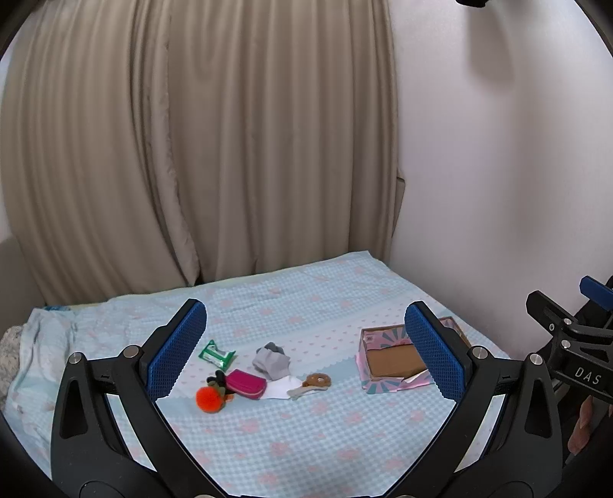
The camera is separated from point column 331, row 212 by 123 centimetres.
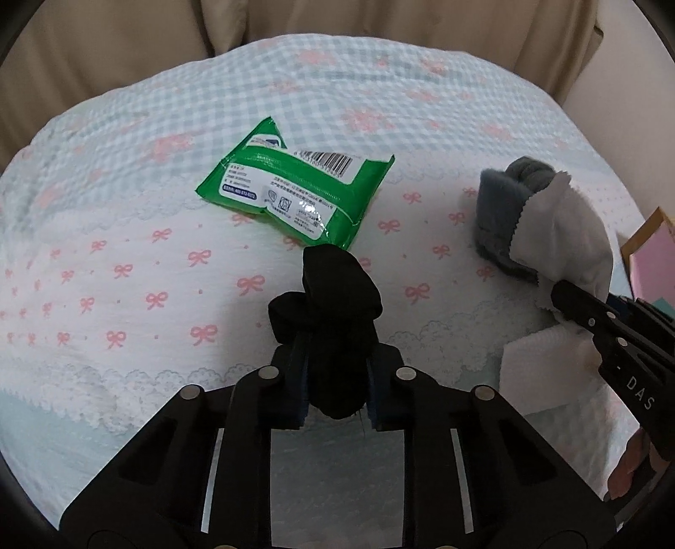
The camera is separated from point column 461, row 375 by 13 centimetres.
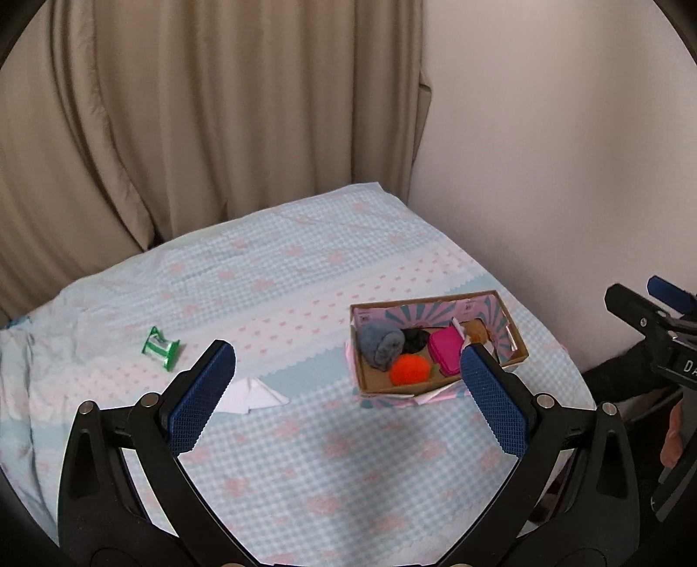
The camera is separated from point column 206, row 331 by 59 centimetres.
